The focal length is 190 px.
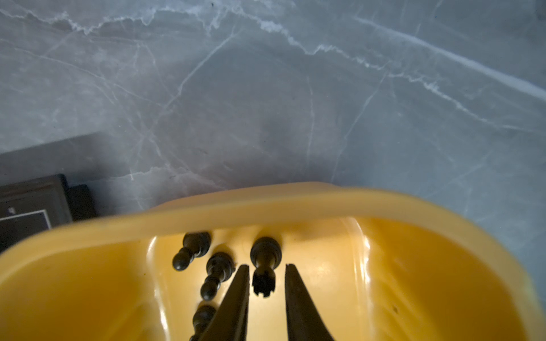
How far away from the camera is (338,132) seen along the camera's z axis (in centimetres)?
10.5

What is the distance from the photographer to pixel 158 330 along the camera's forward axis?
11.9 cm

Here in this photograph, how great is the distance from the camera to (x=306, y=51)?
0.331 feet

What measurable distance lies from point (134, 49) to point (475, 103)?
184 millimetres

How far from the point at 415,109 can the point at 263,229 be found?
0.10 metres

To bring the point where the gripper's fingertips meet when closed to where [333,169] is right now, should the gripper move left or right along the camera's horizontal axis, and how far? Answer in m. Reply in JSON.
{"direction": "right", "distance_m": 0.039}

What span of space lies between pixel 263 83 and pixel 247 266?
0.09m

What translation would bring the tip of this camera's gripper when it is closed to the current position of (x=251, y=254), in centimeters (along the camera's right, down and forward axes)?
(-0.7, -0.3, 1.3)

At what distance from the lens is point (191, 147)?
11.0 cm

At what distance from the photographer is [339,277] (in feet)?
0.37

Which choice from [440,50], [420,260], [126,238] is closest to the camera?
[126,238]

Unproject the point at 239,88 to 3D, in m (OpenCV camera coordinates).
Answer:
(-0.015, -0.039, 0.105)

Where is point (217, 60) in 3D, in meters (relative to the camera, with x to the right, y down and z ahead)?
(-0.026, -0.053, 0.104)

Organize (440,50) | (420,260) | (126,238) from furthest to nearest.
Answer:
1. (440,50)
2. (420,260)
3. (126,238)

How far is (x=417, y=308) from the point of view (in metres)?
0.08

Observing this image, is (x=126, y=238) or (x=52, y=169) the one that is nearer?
(x=126, y=238)

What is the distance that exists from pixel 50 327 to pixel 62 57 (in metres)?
0.12

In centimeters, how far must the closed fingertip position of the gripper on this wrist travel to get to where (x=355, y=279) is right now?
5.7

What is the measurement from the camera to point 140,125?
110mm

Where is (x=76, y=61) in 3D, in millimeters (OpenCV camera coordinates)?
(-107, -55, 108)

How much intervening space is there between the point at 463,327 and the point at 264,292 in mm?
69

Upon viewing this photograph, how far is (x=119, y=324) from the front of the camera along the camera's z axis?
0.10 meters

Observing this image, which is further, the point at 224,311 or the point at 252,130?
the point at 252,130

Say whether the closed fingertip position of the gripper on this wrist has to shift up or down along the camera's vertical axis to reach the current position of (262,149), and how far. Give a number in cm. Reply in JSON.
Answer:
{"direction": "up", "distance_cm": 5.9}

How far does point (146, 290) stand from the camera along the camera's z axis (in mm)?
114

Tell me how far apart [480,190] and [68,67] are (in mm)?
239
